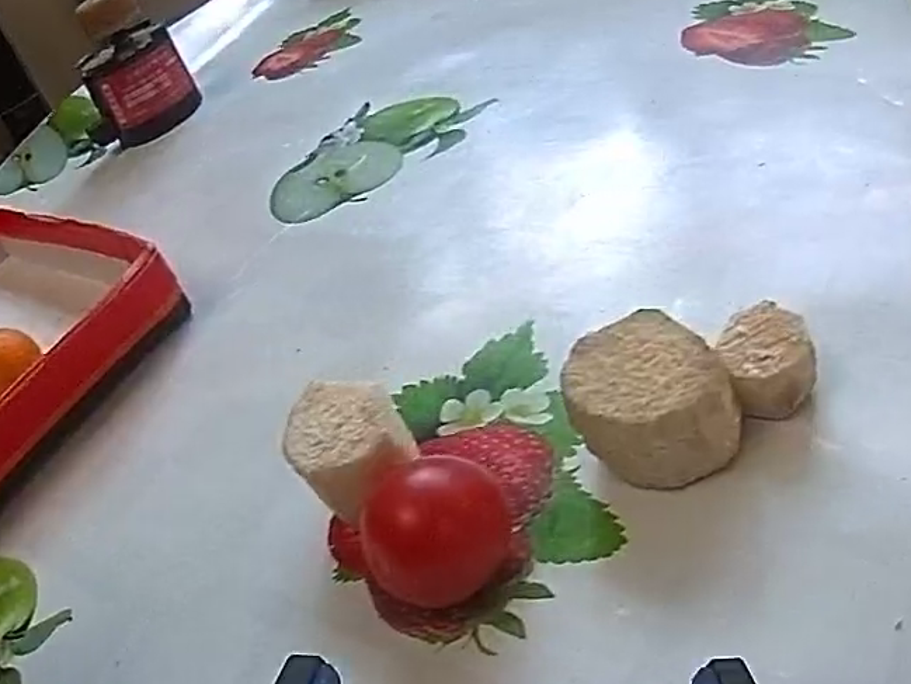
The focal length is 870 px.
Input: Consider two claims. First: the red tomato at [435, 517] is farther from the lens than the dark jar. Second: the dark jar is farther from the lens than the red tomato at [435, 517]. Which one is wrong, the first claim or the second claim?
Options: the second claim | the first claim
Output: the first claim
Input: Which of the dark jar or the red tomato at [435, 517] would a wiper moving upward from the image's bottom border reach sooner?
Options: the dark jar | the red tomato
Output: the red tomato
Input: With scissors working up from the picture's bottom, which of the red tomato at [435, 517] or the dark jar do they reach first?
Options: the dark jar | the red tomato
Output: the red tomato
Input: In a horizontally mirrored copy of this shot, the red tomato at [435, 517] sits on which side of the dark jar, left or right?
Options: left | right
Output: left
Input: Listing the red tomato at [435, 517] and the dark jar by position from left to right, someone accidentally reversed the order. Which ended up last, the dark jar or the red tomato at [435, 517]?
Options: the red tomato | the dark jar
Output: the dark jar
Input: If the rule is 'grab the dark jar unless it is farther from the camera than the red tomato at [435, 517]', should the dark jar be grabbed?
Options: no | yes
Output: no
